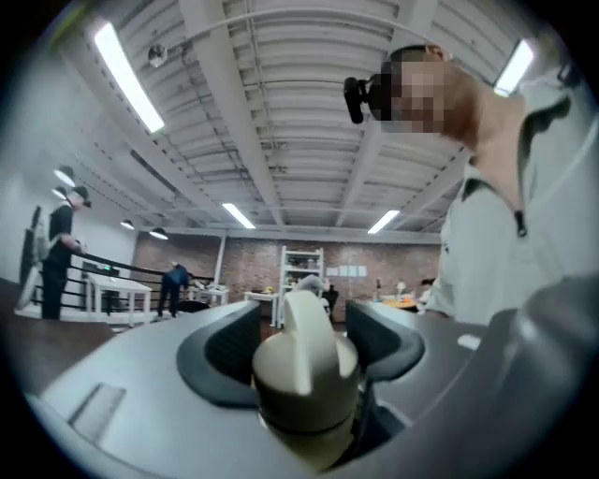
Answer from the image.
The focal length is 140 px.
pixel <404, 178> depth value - 2.10m
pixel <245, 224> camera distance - 3.07m
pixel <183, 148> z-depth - 1.65m
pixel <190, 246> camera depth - 3.96m
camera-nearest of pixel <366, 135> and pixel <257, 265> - pixel <366, 135>
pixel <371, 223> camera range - 3.80m
